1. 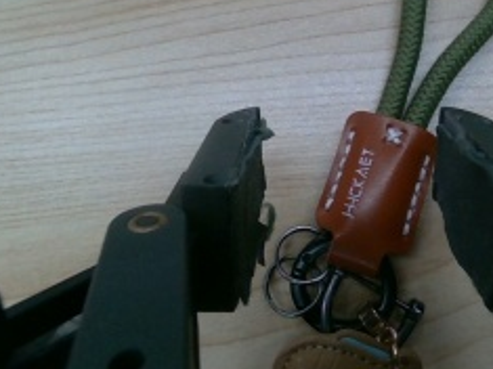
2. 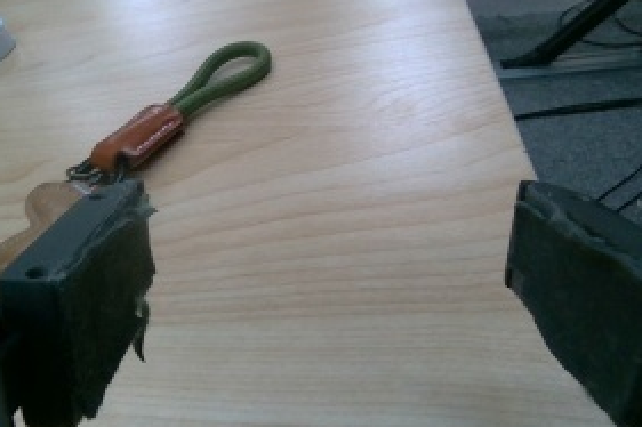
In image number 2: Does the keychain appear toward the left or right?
Left

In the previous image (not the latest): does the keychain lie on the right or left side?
Right

